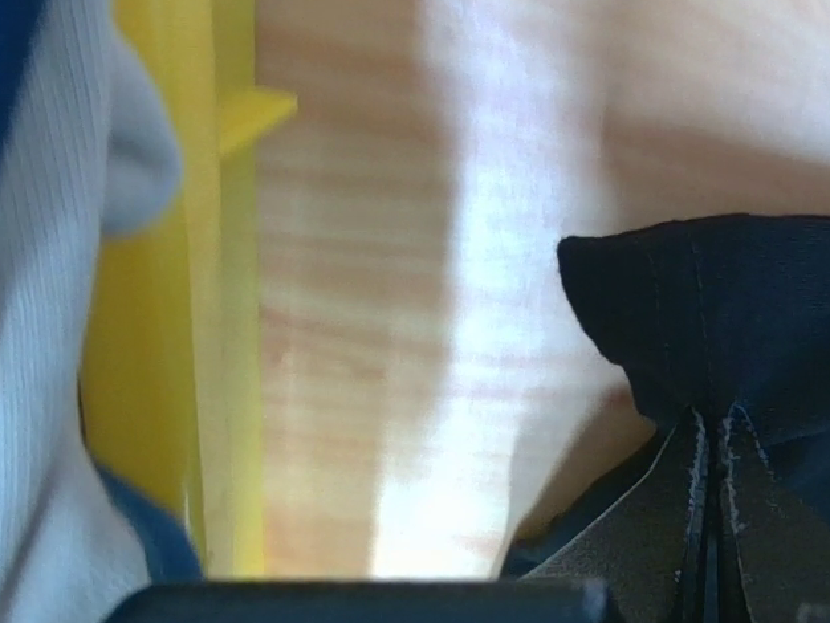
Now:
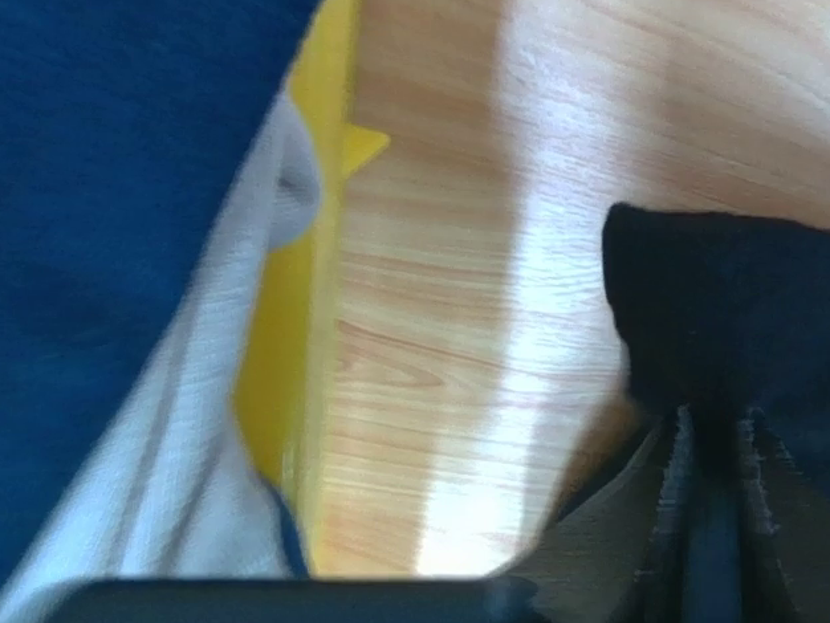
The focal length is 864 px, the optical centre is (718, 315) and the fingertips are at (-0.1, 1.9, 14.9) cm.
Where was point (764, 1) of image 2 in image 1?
out of view
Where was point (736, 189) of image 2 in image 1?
[696, 143]
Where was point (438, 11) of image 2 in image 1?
out of view
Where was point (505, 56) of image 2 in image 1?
[428, 4]
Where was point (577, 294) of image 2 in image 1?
[526, 267]
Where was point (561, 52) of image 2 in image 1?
out of view
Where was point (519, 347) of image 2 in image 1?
[467, 330]
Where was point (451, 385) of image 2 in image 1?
[395, 374]
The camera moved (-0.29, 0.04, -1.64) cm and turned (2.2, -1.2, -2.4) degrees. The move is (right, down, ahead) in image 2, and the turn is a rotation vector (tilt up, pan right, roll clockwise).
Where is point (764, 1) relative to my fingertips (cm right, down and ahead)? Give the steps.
Match in image 1: out of view, so can't triangulate
Estimated depth ≈ 15.8 cm
Right of the camera = (x − centre x) × depth ÷ focal length = (764 − 718) × 15.8 ÷ 864 = 0.8 cm
Down from the camera = (y − centre y) × depth ÷ focal length = (1 − 315) × 15.8 ÷ 864 = -5.7 cm
From the fingertips = (right, down, depth) − fingertips = (0.8, -5.7, 15.8) − (-0.1, 1.9, 14.9) = (0.9, -7.6, 0.9) cm
Between the fingers? no
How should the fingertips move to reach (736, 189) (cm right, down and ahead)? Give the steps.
Match in image 1: (696, 143)
Lens distortion: small
With the camera's turn undone = (696, 143) rotated by (-2.2, 1.2, 2.4) degrees = (721, 177)
Parallax in x = 721 − 736 = -15 px
Pixels from centre = 721 − 718 = 3 px
Depth = (focal length × move right − pixels from centre × move ahead) ÷ parallax = (864 × (-0.29) − 3 × (-1.64)) ÷ (-15) = (-250.56 − (-4.92)) ÷ (-15) = -245.64 ÷ (-15) = 16.4 cm
Right of the camera = (x − centre x) × depth ÷ focal length = (736 − 718) × 16.4 ÷ 864 = 0.3 cm
Down from the camera = (y − centre y) × depth ÷ focal length = (189 − 315) × 16.4 ÷ 864 = -2.4 cm
From the fingertips = (right, down, depth) − fingertips = (0.3, -2.4, 16.4) − (-0.1, 1.9, 14.9) = (0.4, -4.3, 1.5) cm
Between the fingers? no
